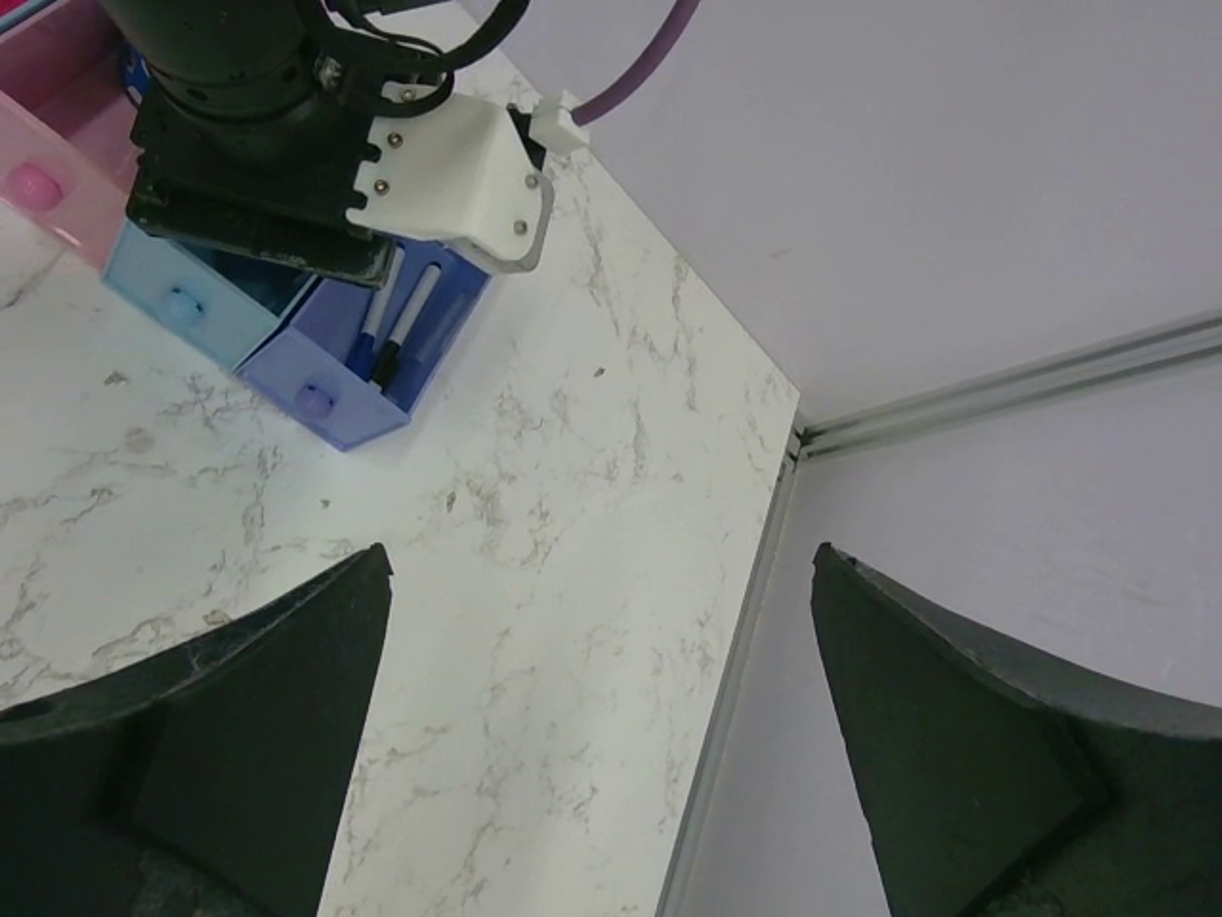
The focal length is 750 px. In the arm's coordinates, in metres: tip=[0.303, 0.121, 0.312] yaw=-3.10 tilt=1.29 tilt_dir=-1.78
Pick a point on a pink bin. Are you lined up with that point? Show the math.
Pink bin: pixel (69, 153)
Where the gripper would land if lowered straight down: (203, 655)
Gap right in the image ≈ -0.101 m
Gap up in the image ≈ 0.193 m
Image right, in the arm's axes = (cos(yaw), sin(yaw)) = (cos(-3.10), sin(-3.10)) = (-0.999, -0.042)
Image up, in the arm's axes = (-sin(yaw), cos(yaw)) = (0.042, -0.999)
Move = gap right × image right + gap up × image up = -0.101 × (-0.999, -0.042) + 0.193 × (0.042, -0.999) = (0.109, -0.189) m
Target = tip + move = (0.303, 0.121) + (0.109, -0.189) = (0.412, -0.068) m
Length of the move = √(0.109² + (-0.189)²) = 0.218 m
Lined up (within 0.02 m)? 0.218 ≥ 0.02, so no
